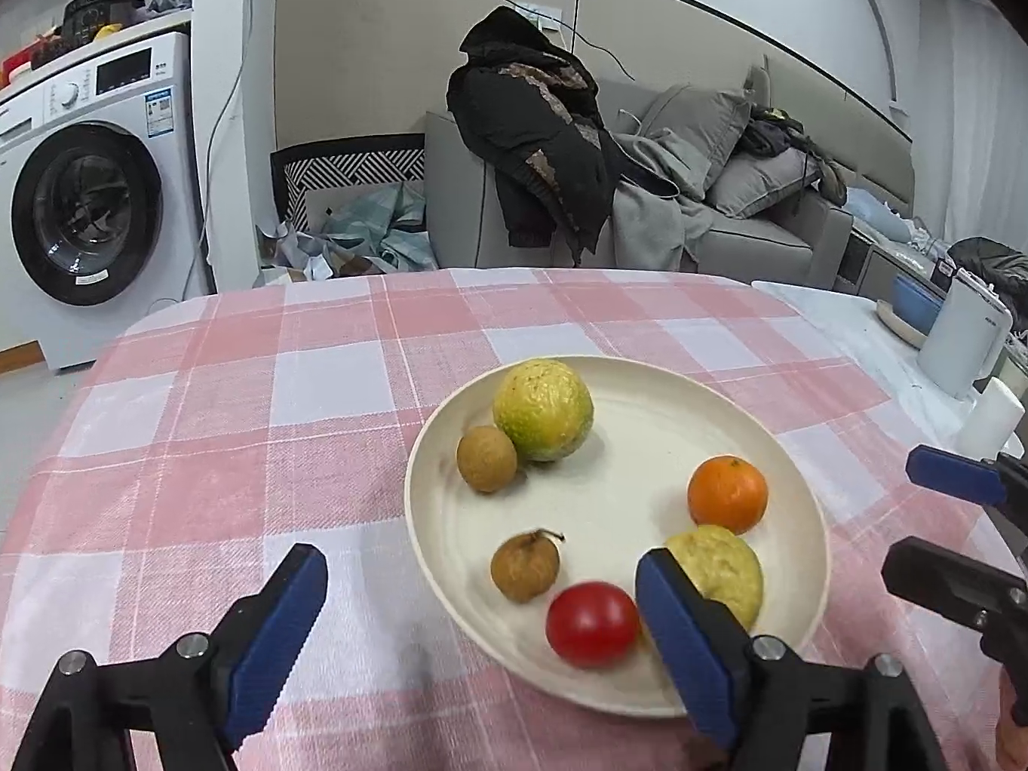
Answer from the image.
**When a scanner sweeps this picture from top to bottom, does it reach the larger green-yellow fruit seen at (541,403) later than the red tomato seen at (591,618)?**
No.

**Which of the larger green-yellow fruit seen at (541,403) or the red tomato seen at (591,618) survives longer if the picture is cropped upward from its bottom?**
The larger green-yellow fruit.

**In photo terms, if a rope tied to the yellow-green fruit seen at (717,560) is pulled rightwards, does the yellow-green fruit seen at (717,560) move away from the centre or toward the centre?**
Away from the centre.

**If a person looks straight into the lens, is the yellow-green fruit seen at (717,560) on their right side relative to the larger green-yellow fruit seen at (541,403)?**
No.

